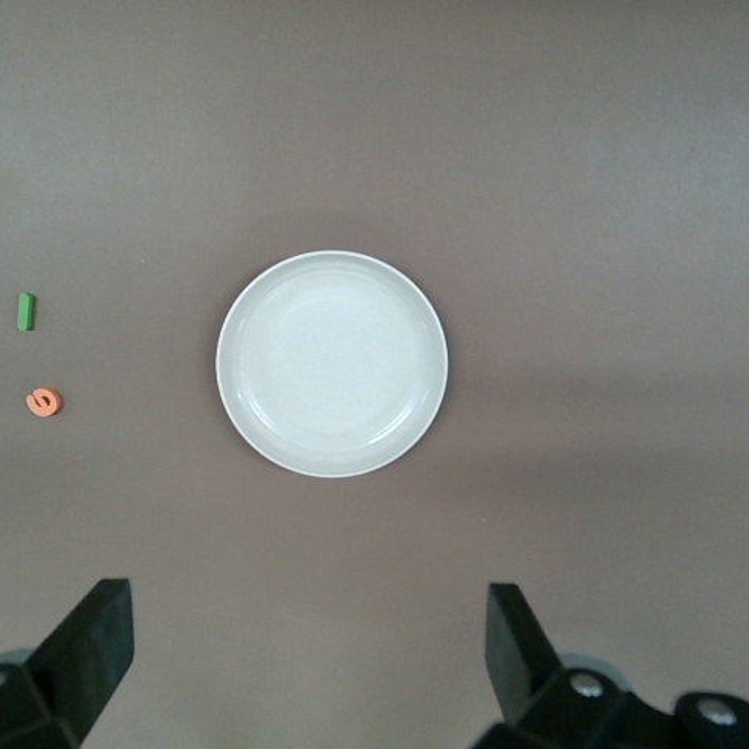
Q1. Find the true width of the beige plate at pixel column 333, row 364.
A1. About 19.9 centimetres.

